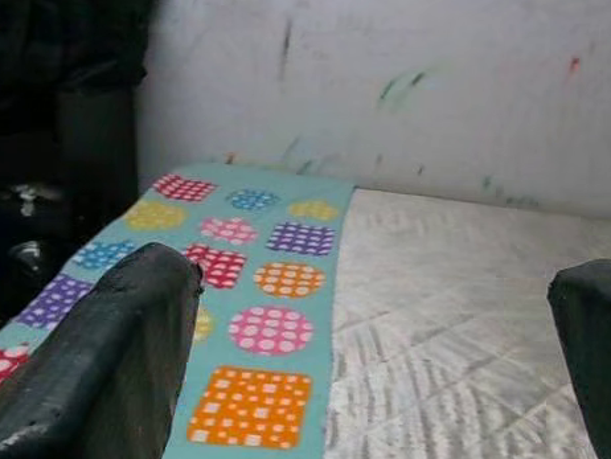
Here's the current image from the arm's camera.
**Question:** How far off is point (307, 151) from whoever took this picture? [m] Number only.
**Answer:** 1.49

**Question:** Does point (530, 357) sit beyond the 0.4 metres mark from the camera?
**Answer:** yep

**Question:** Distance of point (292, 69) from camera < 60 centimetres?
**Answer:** nope

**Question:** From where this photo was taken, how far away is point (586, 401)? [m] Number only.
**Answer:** 0.09

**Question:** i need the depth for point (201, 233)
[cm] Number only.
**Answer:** 110

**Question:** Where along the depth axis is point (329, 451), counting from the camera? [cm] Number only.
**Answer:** 61

